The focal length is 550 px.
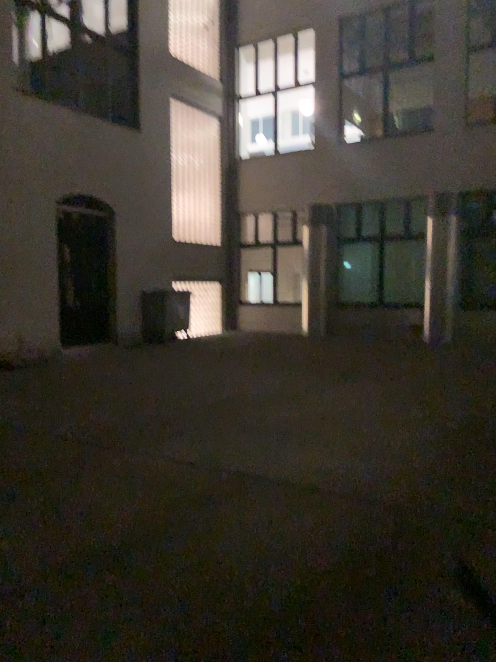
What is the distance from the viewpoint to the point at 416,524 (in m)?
3.08

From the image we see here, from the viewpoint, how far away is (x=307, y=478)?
3705 millimetres

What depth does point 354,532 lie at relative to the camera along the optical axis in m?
3.03

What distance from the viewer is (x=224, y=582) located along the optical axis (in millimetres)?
2574

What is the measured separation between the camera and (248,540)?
2965mm

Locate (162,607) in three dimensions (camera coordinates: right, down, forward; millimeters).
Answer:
(-368, 1239, 2402)

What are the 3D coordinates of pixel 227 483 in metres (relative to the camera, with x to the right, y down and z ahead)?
(-0.13, 1.07, 3.69)

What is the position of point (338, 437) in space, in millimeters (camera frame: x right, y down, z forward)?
(711, 880, 4277)

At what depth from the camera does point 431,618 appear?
2314 mm

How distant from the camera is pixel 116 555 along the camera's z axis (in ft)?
9.34

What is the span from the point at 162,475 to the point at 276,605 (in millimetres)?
1576

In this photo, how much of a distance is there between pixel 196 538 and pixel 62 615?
822mm

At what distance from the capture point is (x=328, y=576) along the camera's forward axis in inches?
103

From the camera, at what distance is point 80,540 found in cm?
298
